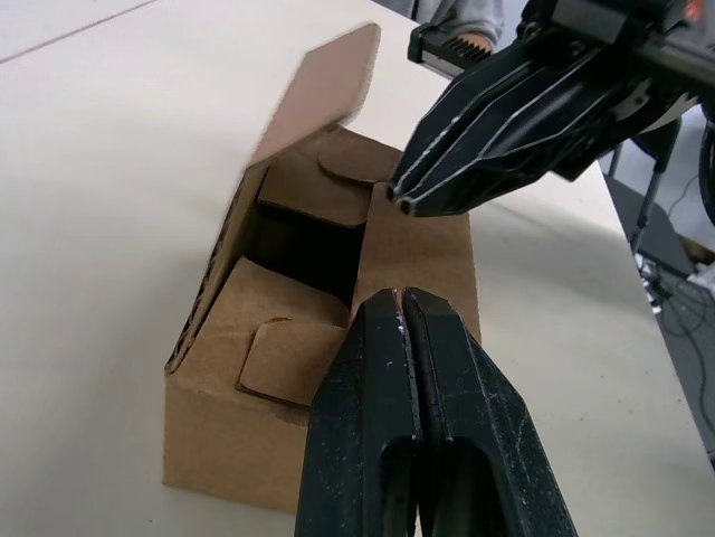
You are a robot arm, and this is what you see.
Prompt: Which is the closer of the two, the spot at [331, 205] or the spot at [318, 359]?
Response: spot at [318, 359]

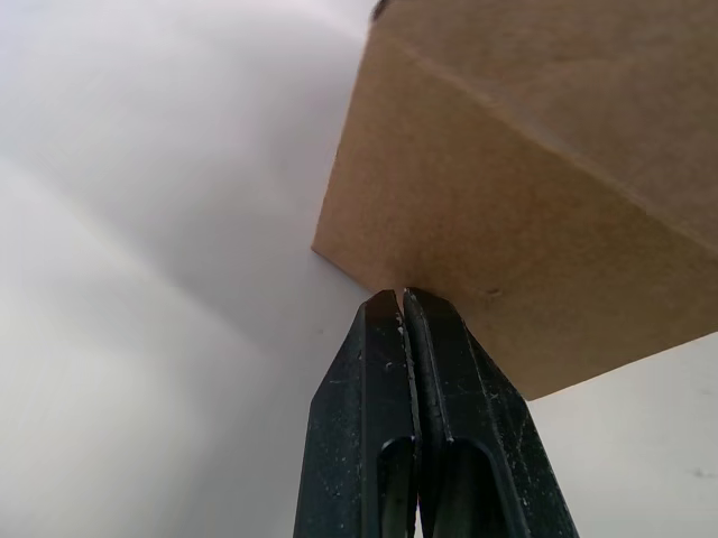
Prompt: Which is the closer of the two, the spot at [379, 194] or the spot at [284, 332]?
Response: spot at [379, 194]

